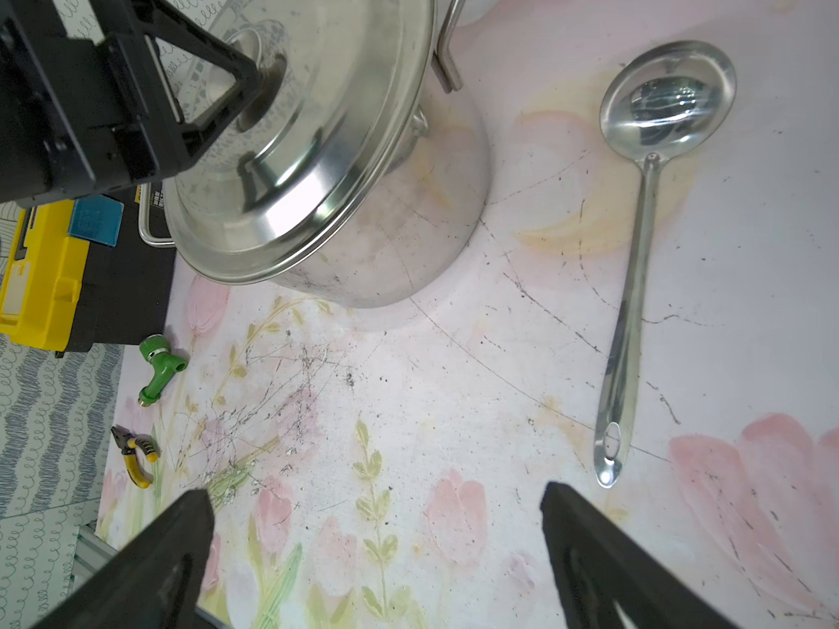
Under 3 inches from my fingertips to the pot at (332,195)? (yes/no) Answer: no
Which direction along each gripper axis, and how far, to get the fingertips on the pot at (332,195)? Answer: 0.025 meters left, 0.045 meters up, 0.151 meters forward
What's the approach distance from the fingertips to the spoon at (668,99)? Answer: approx. 0.211 meters
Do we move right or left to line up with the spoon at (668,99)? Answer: right
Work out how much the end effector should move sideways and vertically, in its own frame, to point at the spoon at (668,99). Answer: 0.196 meters right, 0.093 meters up
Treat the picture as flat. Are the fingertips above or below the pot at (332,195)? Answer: below
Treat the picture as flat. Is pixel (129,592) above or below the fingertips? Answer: below
